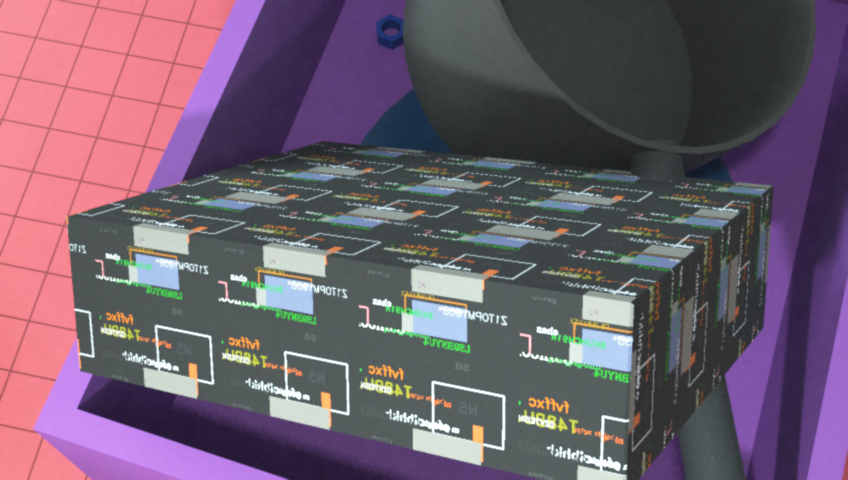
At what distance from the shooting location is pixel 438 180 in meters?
0.491

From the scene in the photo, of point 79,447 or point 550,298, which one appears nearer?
point 550,298

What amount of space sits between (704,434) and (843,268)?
0.109 meters

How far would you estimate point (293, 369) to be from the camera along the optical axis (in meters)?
0.400

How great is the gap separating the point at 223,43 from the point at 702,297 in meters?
0.249

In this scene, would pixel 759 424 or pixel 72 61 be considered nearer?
pixel 759 424

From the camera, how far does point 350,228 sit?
0.416 meters

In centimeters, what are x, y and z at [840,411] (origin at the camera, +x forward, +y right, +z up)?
(46.1, 16.2, -6.7)

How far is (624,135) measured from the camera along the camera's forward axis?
48.7 centimetres

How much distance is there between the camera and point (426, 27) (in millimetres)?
543

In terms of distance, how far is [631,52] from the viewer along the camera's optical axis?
0.617 metres

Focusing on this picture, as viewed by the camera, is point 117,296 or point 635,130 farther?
point 635,130

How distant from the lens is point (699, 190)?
0.470 m

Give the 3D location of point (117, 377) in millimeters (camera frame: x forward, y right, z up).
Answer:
(443, -114, -51)

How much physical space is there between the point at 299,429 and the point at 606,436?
0.850 ft

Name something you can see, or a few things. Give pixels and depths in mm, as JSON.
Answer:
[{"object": "box", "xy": [433, 300], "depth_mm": 366}]

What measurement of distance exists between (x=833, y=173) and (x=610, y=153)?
144 millimetres

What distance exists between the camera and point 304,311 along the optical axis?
1.286ft
